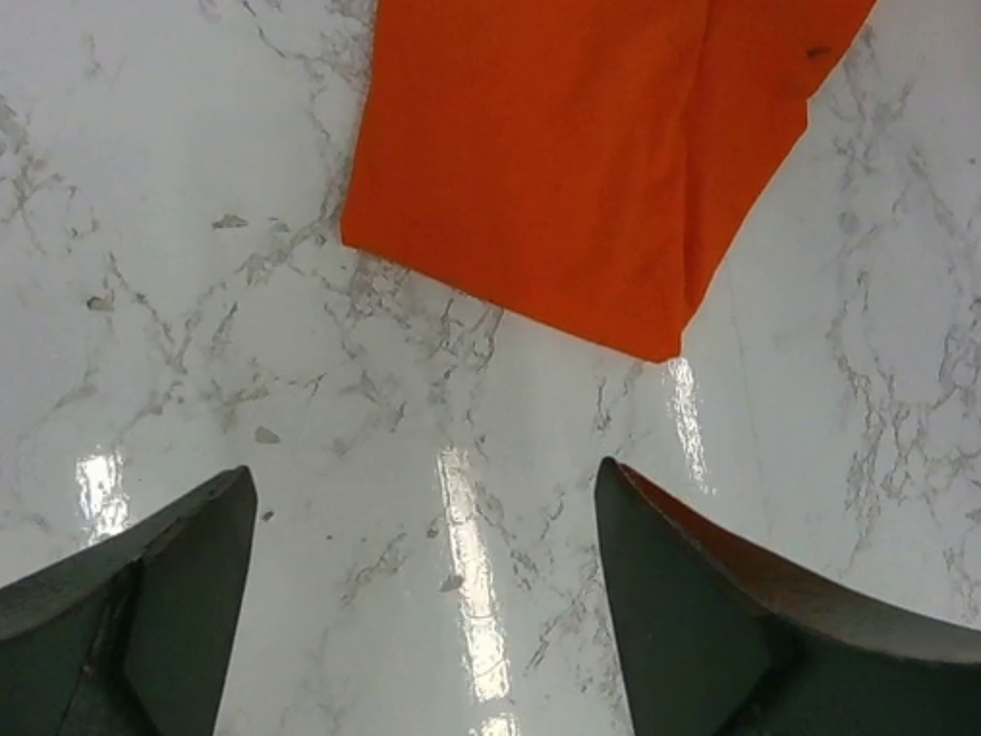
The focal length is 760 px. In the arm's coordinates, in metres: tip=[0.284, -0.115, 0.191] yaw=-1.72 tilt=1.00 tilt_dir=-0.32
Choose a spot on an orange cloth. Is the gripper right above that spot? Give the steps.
Orange cloth: pixel (588, 97)
Spot straight below the gripper: (321, 476)
Gap right in the picture ≈ 0.119 m
Gap up in the picture ≈ 0.174 m
Picture right, in the arm's axes = (cos(yaw), sin(yaw)) = (cos(-1.72), sin(-1.72)) = (-0.149, -0.989)
Picture up, in the arm's axes = (-sin(yaw), cos(yaw)) = (0.989, -0.149)
Move = gap right * picture right + gap up * picture up = 0.119 * (-0.149, -0.989) + 0.174 * (0.989, -0.149) = (0.154, -0.144) m
Goal = tip + move = (0.284, -0.115) + (0.154, -0.144) = (0.438, -0.259) m
Length of the move = sqrt(0.154^2 + (-0.144)^2) = 0.211 m
Lined up (within 0.02 m)? 0.211 >= 0.02, so no
